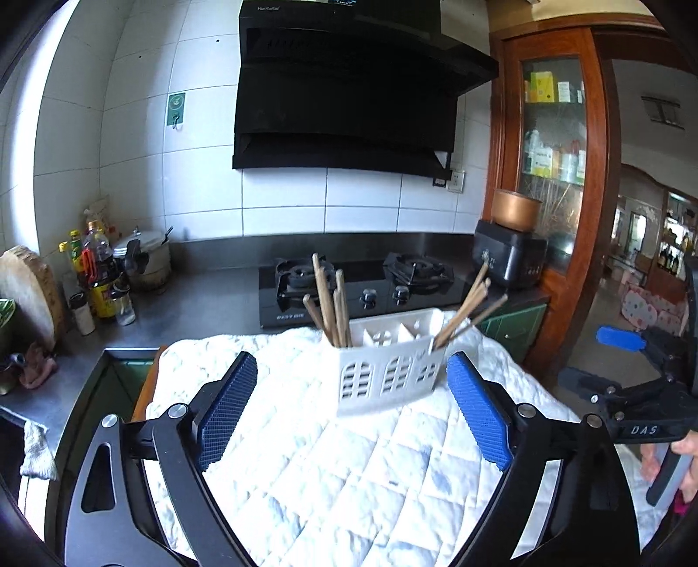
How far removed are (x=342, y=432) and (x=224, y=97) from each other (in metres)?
1.081

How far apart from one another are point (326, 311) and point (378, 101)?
0.894m

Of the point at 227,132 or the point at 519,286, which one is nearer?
the point at 227,132

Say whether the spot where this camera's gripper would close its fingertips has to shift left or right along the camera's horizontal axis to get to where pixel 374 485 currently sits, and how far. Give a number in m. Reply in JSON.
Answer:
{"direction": "right", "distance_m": 0.029}

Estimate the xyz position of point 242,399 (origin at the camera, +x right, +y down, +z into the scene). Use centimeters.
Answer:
(-4.5, 4.8, 9.6)

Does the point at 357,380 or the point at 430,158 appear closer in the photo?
the point at 357,380

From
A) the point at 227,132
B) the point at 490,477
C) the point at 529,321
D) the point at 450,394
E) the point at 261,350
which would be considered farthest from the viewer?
the point at 529,321

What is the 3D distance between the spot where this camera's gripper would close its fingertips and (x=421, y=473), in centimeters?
28.8

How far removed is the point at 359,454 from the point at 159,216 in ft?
3.410

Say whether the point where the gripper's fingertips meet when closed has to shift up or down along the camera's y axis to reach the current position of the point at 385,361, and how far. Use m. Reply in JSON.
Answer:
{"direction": "down", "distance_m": 0.072}

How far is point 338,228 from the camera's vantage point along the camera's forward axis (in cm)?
109.6

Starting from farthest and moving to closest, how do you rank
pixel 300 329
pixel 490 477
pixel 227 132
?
1. pixel 227 132
2. pixel 300 329
3. pixel 490 477

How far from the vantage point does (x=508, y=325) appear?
86.1cm

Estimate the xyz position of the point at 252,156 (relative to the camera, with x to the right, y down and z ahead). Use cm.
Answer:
(-34.5, -43.7, 81.8)

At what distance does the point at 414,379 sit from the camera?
0.393m

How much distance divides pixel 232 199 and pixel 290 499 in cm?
96.1

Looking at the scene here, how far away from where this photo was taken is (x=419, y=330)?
1.413ft

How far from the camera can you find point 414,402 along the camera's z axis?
1.366 feet

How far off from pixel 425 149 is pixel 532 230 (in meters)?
0.555

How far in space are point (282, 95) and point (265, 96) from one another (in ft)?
0.193

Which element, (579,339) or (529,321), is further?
(579,339)

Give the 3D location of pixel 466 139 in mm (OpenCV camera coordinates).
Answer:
(557, -698, 1100)

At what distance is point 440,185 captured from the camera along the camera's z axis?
1154 mm

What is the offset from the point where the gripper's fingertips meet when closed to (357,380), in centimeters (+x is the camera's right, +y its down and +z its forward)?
(0.8, 10.0, 22.2)

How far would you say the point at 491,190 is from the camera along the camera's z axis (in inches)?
47.49

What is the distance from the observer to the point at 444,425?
36.6 centimetres

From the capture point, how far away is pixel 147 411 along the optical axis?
0.299m
